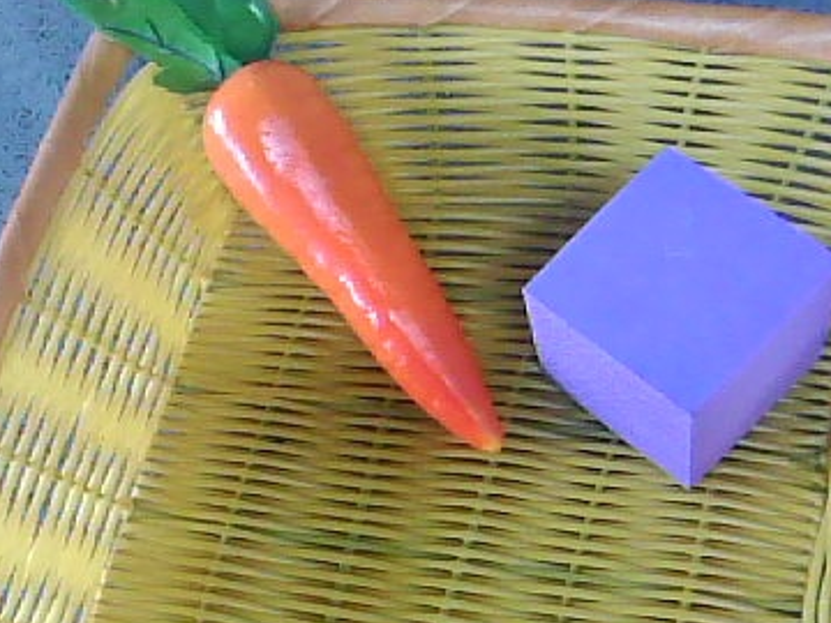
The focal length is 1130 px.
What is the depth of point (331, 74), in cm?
36.5
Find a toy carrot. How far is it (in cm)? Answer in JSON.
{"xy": [188, 14], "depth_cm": 35.5}
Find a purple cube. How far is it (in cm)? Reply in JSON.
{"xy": [684, 305], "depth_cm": 30.0}
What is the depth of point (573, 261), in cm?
31.2
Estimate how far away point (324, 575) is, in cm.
35.8
